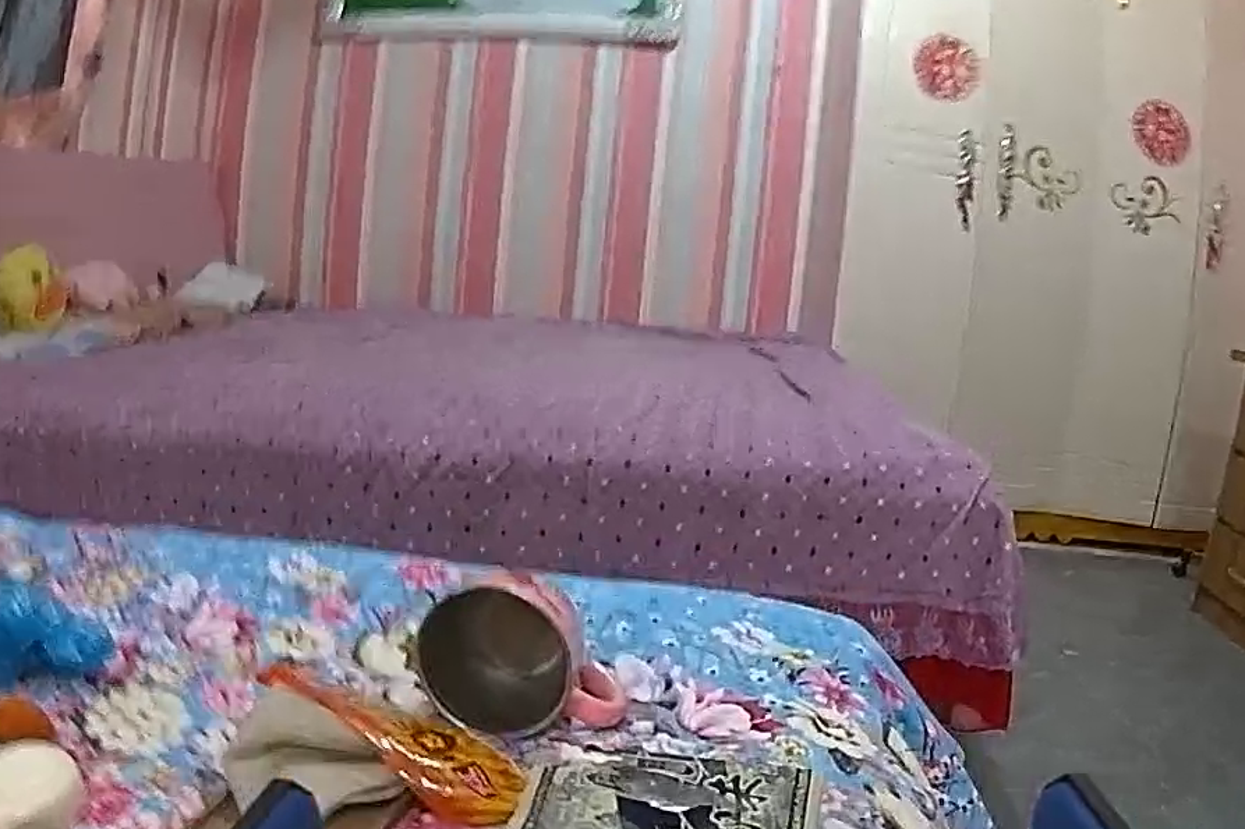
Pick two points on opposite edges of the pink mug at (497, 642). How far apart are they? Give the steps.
True span: about 8.0 cm
Opposite edges: (465, 586), (545, 728)
Apparent span = sqrt((545 - 465)^2 + (728 - 586)^2) = 163 px
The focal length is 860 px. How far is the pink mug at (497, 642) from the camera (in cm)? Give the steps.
Depth = focal length * true span / apparent span = 860 * 8.0 / 163 = 42.2 cm
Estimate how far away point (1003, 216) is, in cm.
229.4
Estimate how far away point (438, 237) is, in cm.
288.1
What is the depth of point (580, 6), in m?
2.62
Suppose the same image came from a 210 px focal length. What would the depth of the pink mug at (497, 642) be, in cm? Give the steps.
Depth = focal length * true span / apparent span = 210 * 8.0 / 163 = 10.3 cm
